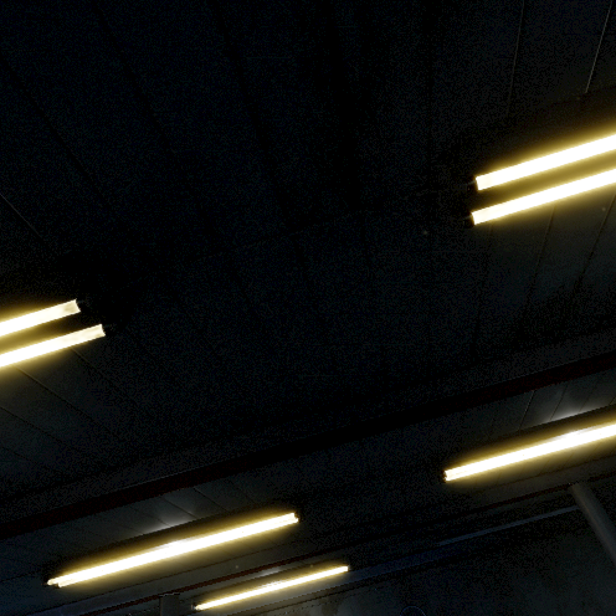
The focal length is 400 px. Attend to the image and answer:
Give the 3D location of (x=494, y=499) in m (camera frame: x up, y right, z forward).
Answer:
(-2.75, 2.69, 5.64)

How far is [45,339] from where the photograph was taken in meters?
1.90

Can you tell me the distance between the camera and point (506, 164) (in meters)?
1.65

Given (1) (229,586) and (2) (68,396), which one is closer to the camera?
(2) (68,396)

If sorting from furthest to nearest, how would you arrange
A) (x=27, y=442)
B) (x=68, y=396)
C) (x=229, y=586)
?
(x=229, y=586), (x=27, y=442), (x=68, y=396)

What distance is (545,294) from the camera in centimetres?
256

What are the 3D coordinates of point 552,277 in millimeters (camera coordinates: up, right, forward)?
(188, 1511, 2441)

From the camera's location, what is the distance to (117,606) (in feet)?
19.6

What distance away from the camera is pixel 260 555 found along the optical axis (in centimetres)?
588

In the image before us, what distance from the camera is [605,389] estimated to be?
3.87 metres

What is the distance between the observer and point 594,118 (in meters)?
1.61

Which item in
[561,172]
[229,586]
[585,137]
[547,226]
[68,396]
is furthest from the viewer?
[229,586]

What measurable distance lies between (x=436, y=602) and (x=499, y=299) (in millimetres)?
8390

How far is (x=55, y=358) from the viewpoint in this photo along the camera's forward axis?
2.17 metres

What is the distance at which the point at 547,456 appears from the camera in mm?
5116

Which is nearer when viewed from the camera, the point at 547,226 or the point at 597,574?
the point at 547,226

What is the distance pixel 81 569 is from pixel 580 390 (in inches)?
226

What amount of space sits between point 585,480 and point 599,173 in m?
5.50

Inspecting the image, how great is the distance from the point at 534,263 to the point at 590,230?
0.32m

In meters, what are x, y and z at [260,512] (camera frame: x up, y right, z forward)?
(-2.27, -0.52, 4.39)

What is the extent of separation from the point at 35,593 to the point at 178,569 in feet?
5.99

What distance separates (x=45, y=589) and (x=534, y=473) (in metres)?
6.90
